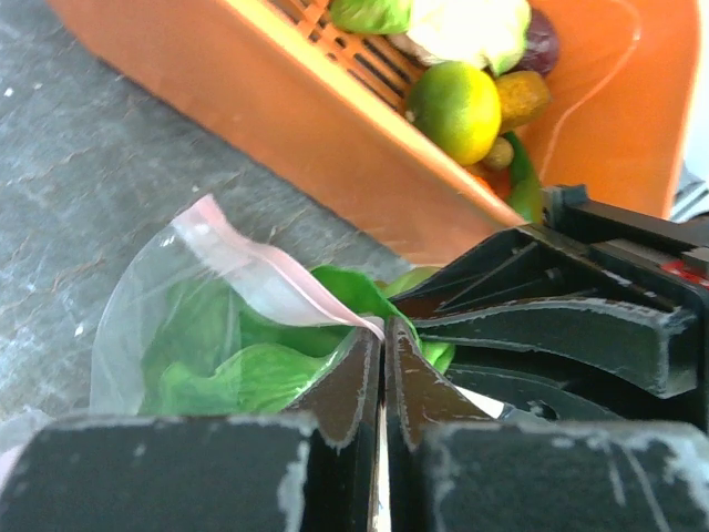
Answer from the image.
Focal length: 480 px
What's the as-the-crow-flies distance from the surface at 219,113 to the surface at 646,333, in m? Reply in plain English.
The estimated distance from the surface at 646,333 to the surface at 219,113 is 0.240 m.
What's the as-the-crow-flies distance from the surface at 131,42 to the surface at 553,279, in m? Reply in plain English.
The estimated distance from the surface at 553,279 to the surface at 131,42 is 0.231 m.
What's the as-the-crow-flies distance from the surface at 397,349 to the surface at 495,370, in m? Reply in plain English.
The estimated distance from the surface at 495,370 to the surface at 397,349 is 0.066 m.
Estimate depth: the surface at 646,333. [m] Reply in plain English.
The z-distance from the camera to the surface at 646,333 is 0.112 m.
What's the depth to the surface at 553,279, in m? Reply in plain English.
The distance from the camera to the surface at 553,279 is 0.161 m.
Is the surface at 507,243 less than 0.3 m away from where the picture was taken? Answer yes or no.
yes
